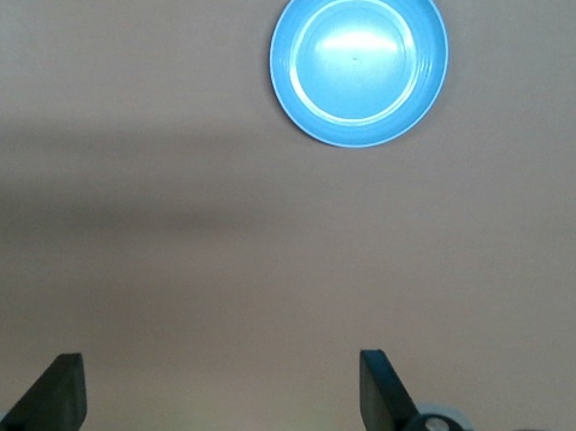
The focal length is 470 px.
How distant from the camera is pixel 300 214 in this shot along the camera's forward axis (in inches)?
23.33

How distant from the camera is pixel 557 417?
68.6 centimetres

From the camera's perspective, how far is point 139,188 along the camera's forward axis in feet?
1.901

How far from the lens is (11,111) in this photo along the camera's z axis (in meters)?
0.548

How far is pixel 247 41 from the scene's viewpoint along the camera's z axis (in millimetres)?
530

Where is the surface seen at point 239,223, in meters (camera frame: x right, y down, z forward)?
(-0.063, 0.010, 0.595)

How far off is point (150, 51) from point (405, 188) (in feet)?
1.150

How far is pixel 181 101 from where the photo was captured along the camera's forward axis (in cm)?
54.8

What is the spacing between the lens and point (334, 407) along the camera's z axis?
0.679 metres

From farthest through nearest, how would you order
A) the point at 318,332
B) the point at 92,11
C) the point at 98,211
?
1. the point at 318,332
2. the point at 98,211
3. the point at 92,11

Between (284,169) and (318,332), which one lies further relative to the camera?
(318,332)

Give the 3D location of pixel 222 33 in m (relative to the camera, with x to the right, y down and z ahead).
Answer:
(-0.076, -0.212, 0.526)

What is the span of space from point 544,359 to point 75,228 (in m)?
0.649

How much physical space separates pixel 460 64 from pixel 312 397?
48.1cm

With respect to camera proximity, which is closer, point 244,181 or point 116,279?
point 244,181

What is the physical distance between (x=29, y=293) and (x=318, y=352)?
406 mm

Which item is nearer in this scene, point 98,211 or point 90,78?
point 90,78

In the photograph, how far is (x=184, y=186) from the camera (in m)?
0.580

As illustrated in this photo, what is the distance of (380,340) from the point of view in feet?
2.122

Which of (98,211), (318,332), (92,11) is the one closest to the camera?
(92,11)

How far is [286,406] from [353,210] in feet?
0.996

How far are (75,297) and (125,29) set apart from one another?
36.2 centimetres

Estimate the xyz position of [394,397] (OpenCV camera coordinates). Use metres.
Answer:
(0.027, 0.046, 0.123)
